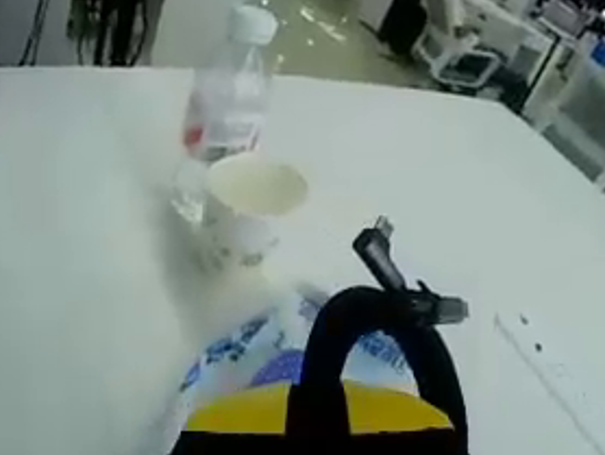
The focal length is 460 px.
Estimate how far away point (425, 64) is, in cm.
294.9
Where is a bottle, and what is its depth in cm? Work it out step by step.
Location: (229, 99)
Edge pixels: (187, 104), (262, 125)
Apparent size = sqrt((262 - 187)^2 + (125 - 104)^2) = 78 px
True size ≈ 5.9 cm
Distance from the camera = focal length * true size / apparent size = 460 * 5.9 / 78 = 34.8 cm
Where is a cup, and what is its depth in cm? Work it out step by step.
Location: (253, 190)
Edge pixels: (255, 153), (255, 264)
Apparent size = 264 - 153 = 111 px
True size ≈ 8.0 cm
Distance from the camera = focal length * true size / apparent size = 460 * 8.0 / 111 = 33.2 cm
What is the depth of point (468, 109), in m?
0.895
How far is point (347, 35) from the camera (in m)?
3.784
